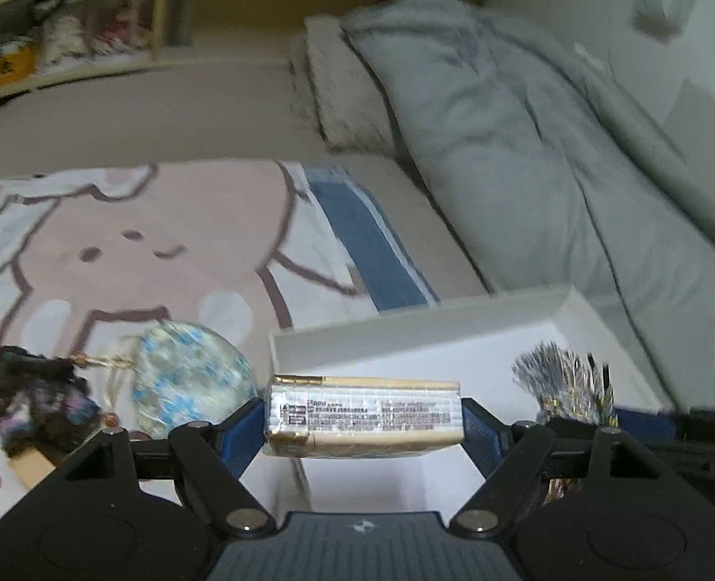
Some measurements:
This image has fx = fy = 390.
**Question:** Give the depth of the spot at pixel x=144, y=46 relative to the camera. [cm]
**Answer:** About 74cm from the camera.

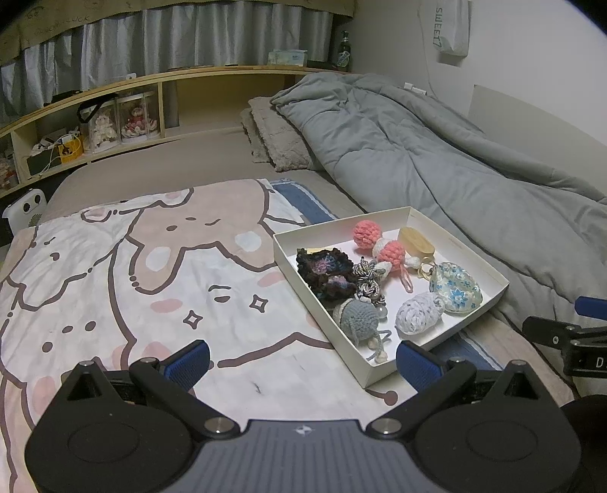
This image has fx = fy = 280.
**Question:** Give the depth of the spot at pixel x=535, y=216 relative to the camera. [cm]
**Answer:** About 42cm from the camera.

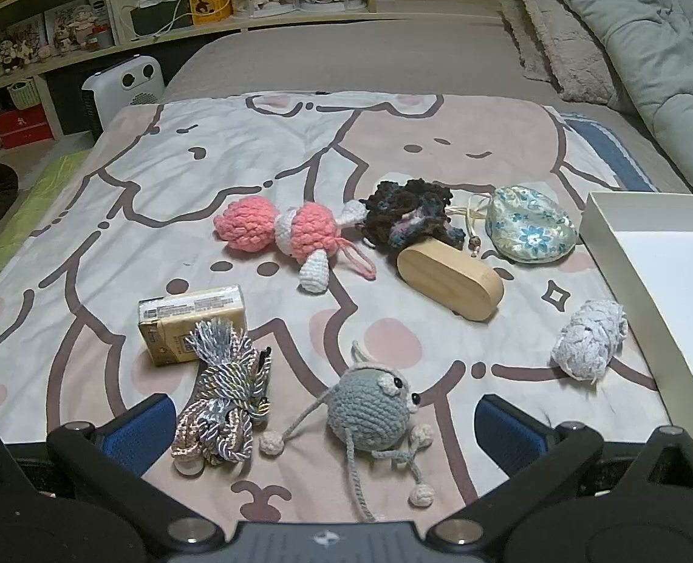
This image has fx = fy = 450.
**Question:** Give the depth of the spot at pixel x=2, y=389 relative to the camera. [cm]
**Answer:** About 27cm from the camera.

